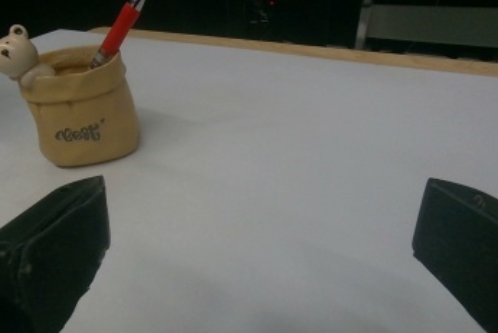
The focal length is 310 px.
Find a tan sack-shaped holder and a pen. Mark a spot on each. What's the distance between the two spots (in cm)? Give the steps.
Tan sack-shaped holder: pixel (79, 100), depth ≈ 22.2 cm
Pen: pixel (112, 45), depth ≈ 23.0 cm
Difference in the image plane ≈ 4.7 cm
Depth difference = 23.0 − 22.2 = 0.8 cm
Distance = √(difference in the image plane² + depth difference²) = √(4.7² + 0.8²) = 4.8 cm
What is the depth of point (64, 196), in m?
0.074
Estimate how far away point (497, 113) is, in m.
0.270
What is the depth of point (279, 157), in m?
0.247
